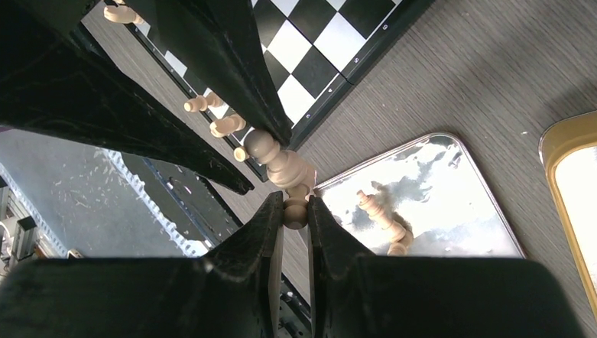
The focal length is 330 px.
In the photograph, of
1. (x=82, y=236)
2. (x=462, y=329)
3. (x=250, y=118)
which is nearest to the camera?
(x=462, y=329)

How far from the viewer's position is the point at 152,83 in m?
0.403

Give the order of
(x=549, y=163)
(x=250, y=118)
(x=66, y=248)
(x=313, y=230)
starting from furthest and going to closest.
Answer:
(x=66, y=248)
(x=549, y=163)
(x=250, y=118)
(x=313, y=230)

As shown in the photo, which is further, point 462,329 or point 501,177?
point 501,177

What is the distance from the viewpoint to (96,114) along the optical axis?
0.068 meters

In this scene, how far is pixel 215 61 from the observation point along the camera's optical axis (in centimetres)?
9.3

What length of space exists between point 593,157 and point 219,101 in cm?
29.2

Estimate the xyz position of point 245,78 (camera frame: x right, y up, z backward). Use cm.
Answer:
(-1.5, 2.6, -9.6)

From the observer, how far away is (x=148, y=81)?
1.328 ft

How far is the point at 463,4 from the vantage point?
0.224m

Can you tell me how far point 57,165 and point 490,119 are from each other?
0.667 m

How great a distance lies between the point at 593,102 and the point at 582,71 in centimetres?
2.2

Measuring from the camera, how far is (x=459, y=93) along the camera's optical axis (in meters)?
0.244

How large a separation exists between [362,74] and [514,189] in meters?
0.146

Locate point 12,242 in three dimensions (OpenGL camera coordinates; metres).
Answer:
(-0.652, -0.168, -0.756)

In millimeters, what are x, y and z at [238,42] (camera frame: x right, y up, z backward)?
(-16, 34, -88)

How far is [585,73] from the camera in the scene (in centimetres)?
20.5

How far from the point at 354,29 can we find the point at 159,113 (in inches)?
8.15

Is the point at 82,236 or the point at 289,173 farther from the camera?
the point at 82,236

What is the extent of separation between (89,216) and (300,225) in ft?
1.945

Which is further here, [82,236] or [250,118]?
[82,236]

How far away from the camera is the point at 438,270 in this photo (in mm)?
34

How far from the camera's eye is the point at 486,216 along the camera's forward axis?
263mm
